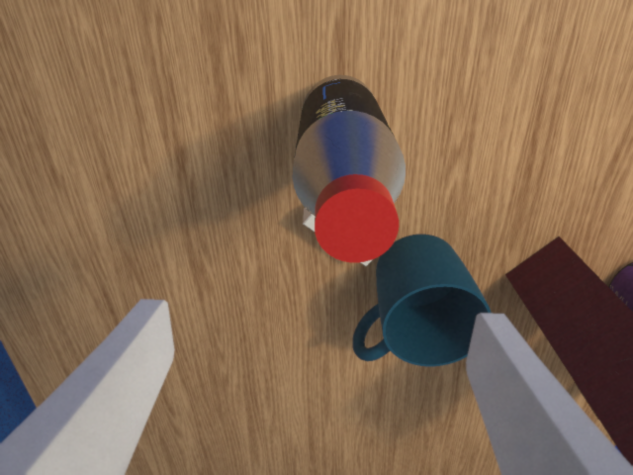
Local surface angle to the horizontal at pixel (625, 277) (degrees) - 90 degrees
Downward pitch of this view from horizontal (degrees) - 60 degrees
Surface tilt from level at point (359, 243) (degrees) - 0 degrees
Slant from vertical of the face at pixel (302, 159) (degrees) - 21 degrees
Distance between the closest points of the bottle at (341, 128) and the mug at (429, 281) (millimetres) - 80 mm
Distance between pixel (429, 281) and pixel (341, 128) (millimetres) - 138 mm
